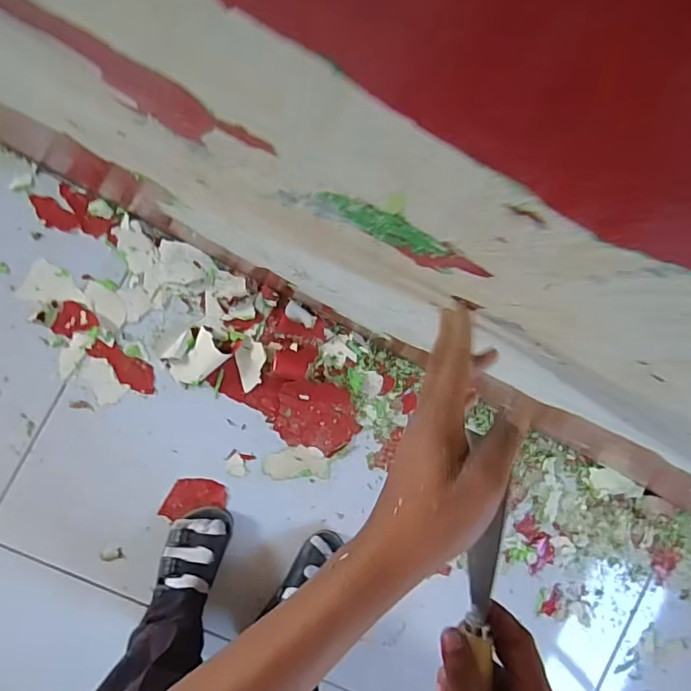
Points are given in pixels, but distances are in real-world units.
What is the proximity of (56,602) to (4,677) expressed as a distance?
14.1cm

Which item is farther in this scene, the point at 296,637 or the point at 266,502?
the point at 266,502

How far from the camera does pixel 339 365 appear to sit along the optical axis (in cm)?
93.0

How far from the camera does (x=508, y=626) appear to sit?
12.86 inches

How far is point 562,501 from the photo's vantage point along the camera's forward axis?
1004 mm

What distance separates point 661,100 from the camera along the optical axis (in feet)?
1.300

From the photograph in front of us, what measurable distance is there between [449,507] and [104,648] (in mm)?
1043

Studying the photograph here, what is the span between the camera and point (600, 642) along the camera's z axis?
103.3 centimetres

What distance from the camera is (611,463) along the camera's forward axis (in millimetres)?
997

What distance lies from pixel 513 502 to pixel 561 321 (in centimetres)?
84.2

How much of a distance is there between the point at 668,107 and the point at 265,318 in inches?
26.21

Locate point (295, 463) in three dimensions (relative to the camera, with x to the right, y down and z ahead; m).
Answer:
(-0.092, 0.218, 0.925)

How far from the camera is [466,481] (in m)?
0.243

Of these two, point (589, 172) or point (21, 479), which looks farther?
point (21, 479)

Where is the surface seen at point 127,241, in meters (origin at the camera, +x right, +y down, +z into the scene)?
(-0.379, -0.181, 0.867)

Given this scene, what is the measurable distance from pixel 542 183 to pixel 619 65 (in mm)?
110

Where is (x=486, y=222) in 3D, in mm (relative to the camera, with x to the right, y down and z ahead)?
(50, -44, 177)

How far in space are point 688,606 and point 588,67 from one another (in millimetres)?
1127

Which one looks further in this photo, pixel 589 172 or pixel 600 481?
pixel 600 481

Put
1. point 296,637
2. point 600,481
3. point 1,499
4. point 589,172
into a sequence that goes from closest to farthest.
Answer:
point 296,637
point 589,172
point 1,499
point 600,481

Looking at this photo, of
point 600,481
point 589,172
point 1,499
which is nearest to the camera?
point 589,172

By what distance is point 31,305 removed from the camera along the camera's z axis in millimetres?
847

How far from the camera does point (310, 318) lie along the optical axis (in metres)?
0.909
